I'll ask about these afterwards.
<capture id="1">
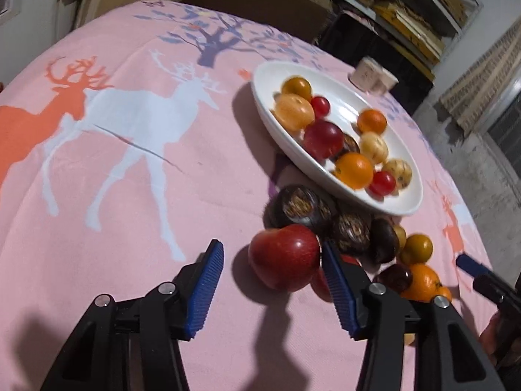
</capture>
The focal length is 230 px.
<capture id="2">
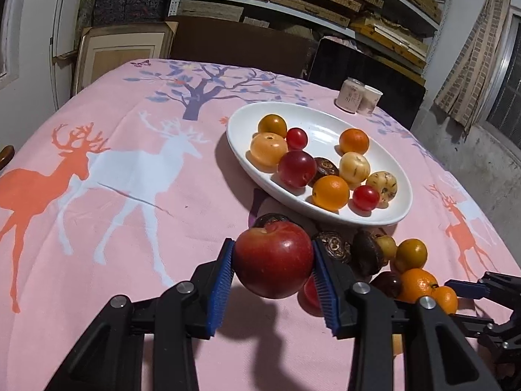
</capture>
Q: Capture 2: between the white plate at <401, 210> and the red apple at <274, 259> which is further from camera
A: The white plate, it's more distant.
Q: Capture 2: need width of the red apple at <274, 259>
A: I'd say 4.0 cm.
